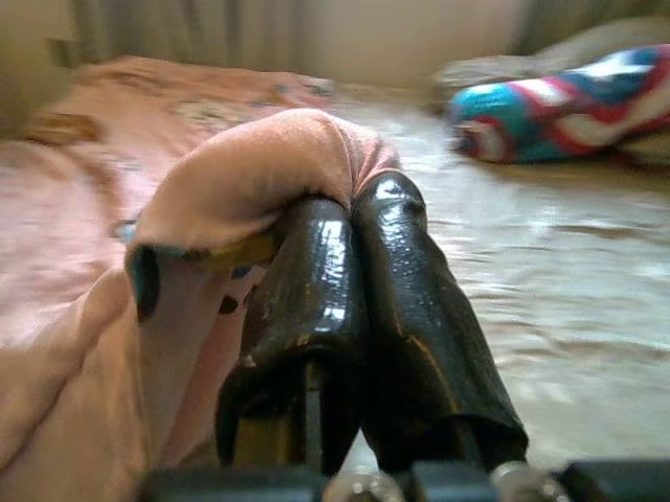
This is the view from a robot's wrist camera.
[request] Determine whether the spot at x=619, y=400 or the spot at x=596, y=324 is closer to the camera.
[reply] The spot at x=619, y=400.
[request] So how far away from us is the spot at x=582, y=128 in this picture?
[reply] It's 1005 millimetres away.
[request] Estimate the real-world distance between the spot at x=66, y=300 and the spot at x=619, y=400.
[reply] That's roughly 723 millimetres.
